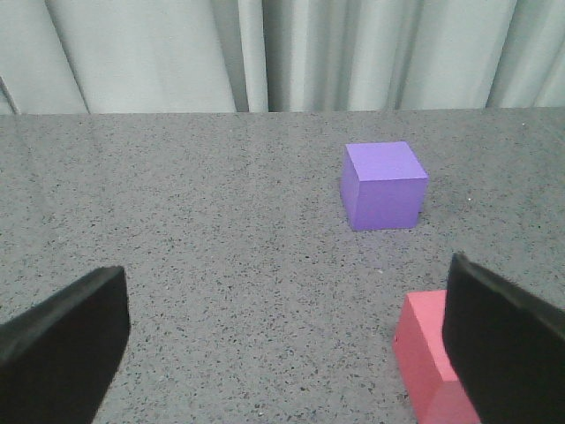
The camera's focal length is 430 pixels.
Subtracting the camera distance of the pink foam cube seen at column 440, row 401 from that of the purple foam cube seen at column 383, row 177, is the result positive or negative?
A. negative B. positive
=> B
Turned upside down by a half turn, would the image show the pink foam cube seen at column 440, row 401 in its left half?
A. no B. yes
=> B
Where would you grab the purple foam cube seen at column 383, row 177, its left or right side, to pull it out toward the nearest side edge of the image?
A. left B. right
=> B
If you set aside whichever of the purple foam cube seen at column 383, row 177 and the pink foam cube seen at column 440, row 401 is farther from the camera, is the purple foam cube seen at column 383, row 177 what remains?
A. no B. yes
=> A
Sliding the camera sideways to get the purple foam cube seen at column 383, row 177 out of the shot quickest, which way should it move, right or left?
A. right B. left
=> B
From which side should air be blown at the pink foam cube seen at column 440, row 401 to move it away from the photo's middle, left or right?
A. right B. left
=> B
